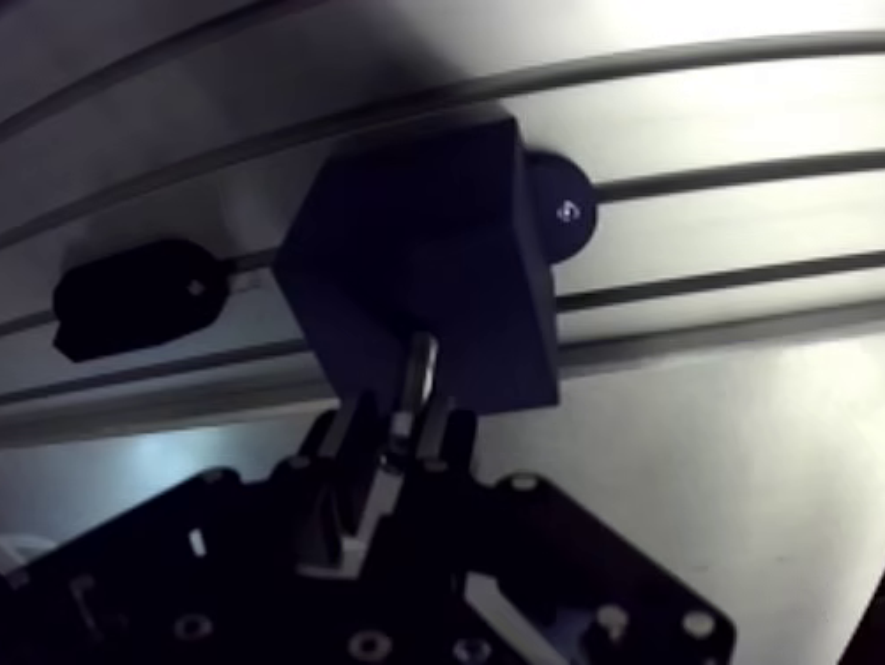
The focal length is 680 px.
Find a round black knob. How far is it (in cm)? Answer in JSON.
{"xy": [555, 209], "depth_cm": 23.7}
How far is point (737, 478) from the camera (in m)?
0.354
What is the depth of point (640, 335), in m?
0.300
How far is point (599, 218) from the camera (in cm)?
25.9
